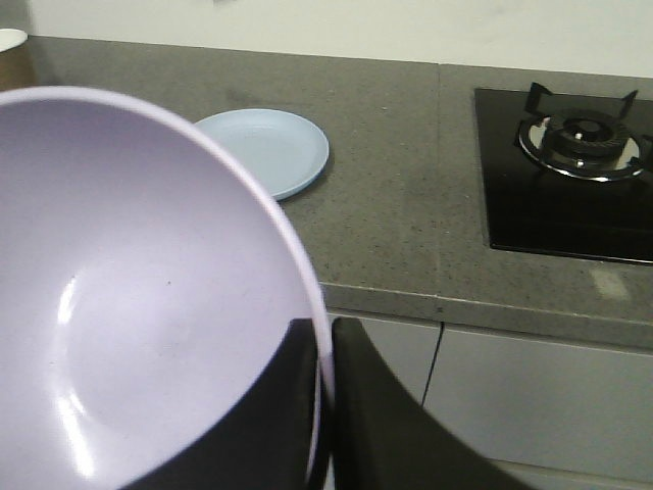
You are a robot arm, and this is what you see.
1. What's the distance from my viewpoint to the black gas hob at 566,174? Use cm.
Roughly 70.3 centimeters
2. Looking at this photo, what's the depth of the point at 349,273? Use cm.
Roughly 58.0 centimeters
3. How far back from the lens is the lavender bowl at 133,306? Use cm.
Roughly 17.3 centimeters
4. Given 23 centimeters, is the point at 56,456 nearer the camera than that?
Yes
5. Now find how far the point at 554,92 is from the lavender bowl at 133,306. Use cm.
Roughly 89.8 centimeters
